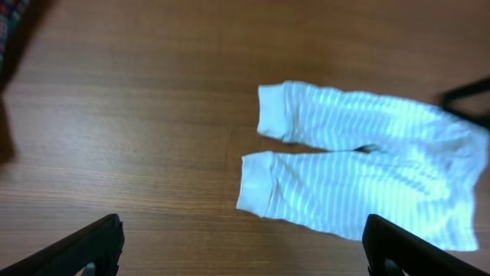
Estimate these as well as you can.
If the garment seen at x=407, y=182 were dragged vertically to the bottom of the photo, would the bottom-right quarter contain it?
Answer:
yes
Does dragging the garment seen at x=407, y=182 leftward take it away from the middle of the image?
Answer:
no
